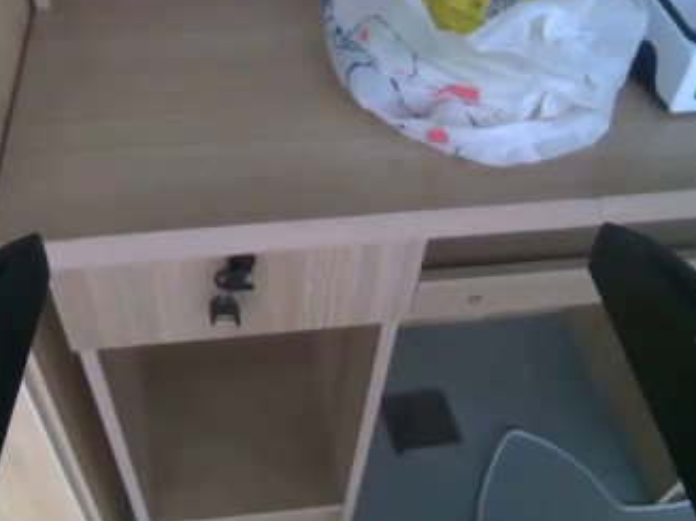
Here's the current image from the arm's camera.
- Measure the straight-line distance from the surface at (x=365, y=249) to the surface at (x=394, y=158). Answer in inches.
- around 2.9 inches
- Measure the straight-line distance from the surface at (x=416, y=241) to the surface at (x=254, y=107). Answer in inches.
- around 6.7 inches
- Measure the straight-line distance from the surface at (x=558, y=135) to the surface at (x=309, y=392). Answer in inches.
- around 23.9 inches
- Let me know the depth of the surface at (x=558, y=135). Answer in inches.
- around 21.7 inches
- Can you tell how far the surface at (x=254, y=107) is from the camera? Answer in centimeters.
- around 57.1 centimeters
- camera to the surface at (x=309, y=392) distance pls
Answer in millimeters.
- around 1040 millimeters
